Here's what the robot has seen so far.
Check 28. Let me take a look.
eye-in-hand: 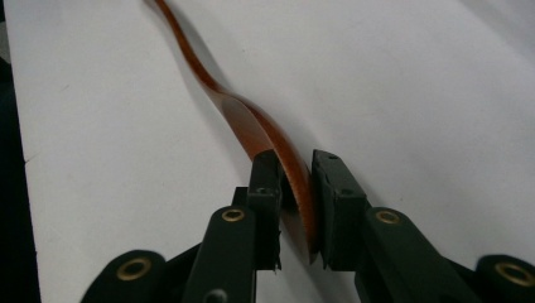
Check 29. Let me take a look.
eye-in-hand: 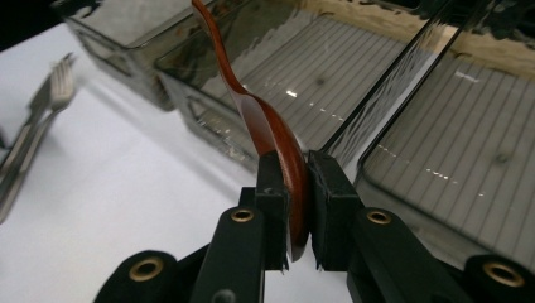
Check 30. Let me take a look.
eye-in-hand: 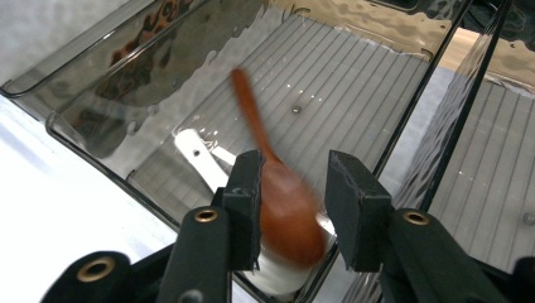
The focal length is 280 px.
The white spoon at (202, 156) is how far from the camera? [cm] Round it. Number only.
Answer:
21
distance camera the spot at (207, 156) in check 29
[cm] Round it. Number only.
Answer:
25
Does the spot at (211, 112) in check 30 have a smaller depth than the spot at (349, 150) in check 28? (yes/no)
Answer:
No
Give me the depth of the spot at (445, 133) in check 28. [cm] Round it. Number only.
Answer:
11
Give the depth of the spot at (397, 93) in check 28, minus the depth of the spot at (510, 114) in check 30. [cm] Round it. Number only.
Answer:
-10
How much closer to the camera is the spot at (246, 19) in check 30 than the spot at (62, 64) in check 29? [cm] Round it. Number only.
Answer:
11
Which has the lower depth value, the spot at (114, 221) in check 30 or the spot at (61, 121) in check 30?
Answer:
spot at (61, 121) in check 30
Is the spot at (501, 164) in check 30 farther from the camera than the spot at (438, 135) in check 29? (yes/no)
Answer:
No
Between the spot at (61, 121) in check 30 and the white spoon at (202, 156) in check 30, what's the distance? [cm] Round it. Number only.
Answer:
9
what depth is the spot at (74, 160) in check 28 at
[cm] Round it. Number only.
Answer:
14
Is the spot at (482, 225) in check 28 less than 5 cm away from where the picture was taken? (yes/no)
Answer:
No
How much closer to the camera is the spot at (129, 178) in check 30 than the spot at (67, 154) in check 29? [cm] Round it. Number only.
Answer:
6
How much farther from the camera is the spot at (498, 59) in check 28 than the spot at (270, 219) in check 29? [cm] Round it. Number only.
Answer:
4
